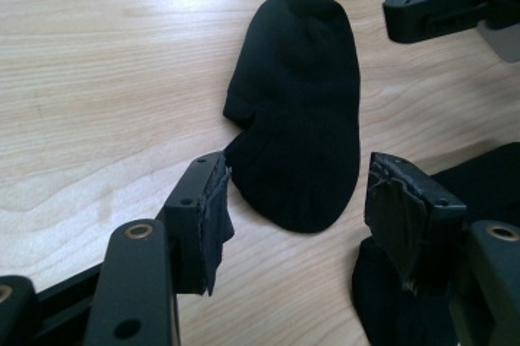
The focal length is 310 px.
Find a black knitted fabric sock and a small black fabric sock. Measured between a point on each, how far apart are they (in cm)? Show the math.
Black knitted fabric sock: pixel (510, 183), depth ≈ 19.3 cm
Small black fabric sock: pixel (293, 155), depth ≈ 17.5 cm
Gap across the image ≈ 13.8 cm
Depth gap = 19.3 - 17.5 = 1.8 cm
Straight-line distance = sqrt(gap across the image^2 + depth gap^2) = sqrt(13.8^2 + 1.8^2) = 13.9 cm
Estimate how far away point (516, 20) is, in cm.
13.5
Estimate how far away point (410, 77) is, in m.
0.231
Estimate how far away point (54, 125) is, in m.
0.157
